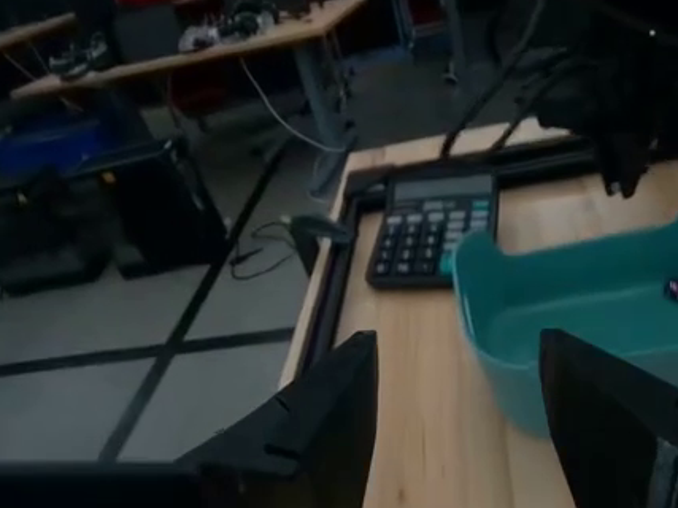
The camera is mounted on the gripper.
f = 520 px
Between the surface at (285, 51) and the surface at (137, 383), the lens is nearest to the surface at (137, 383).
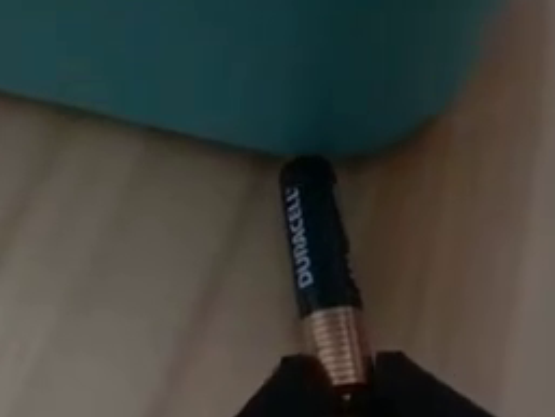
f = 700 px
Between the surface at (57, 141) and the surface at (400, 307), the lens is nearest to the surface at (400, 307).
